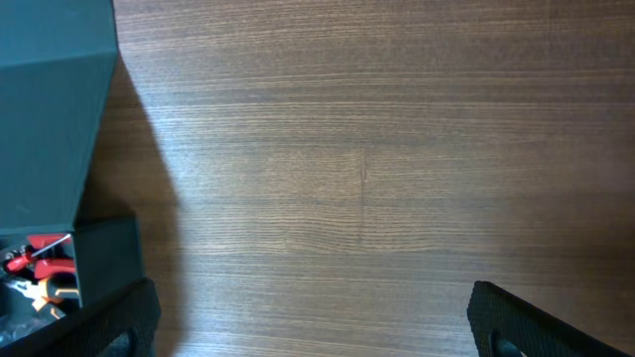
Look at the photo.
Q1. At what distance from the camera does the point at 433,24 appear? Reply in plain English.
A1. From where the picture was taken, the point at 433,24 is about 11.7 in away.

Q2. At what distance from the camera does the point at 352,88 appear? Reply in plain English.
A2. From where the picture was taken, the point at 352,88 is about 12.1 in away.

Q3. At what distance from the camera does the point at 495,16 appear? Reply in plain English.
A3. From where the picture was taken, the point at 495,16 is about 11.5 in away.

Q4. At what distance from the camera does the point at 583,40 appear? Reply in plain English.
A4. From where the picture was taken, the point at 583,40 is about 11.3 in away.

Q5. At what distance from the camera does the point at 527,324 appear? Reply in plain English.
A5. From where the picture was taken, the point at 527,324 is about 2.8 in away.

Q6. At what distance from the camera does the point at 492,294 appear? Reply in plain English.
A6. From where the picture was taken, the point at 492,294 is about 3.3 in away.

